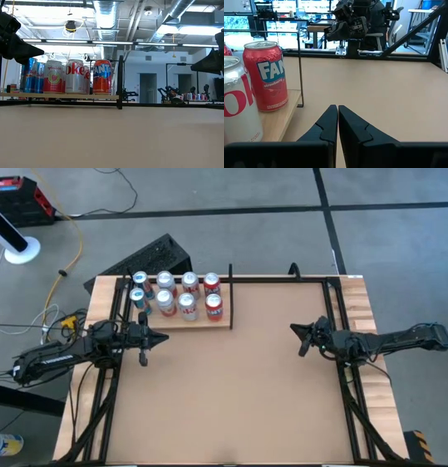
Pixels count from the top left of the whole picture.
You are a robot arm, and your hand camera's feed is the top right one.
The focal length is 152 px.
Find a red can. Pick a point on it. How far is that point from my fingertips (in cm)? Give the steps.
Where the fingertips would meet: at (337, 112), depth ≈ 11.0 cm
Red can: at (268, 74), depth ≈ 25.1 cm
Forward = object depth - fingertip depth = 25.1 - 11.0 = 14.1 cm
Right of the fingertips ≈ -10.1 cm
Down from the fingertips ≈ -3.8 cm
Distance = √(forward² + right² + down²) = √(14.1² + (-10.1)² + (-3.8)²) = 17.8 cm
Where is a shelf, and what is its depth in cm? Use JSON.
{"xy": [284, 122], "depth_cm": 26.5}
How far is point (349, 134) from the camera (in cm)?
7.6
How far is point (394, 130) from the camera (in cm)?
31.6
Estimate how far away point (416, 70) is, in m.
0.620
